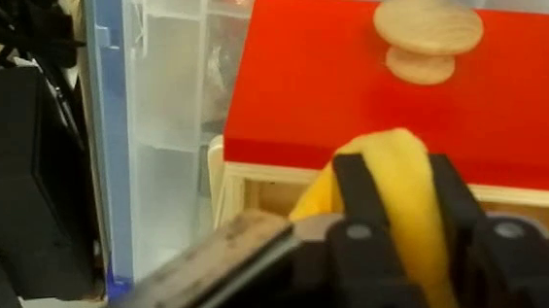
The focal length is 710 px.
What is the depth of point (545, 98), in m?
0.218
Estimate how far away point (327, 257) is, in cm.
12.1
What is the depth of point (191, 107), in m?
0.320
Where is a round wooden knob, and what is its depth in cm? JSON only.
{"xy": [428, 24], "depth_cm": 21.1}
